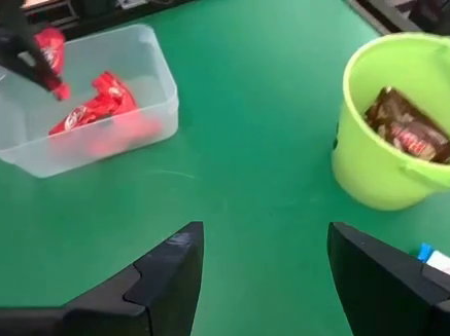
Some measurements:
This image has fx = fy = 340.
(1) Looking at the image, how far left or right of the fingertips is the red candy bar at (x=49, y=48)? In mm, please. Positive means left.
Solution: 185
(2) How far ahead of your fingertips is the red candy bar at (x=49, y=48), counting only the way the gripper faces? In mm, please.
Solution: 226
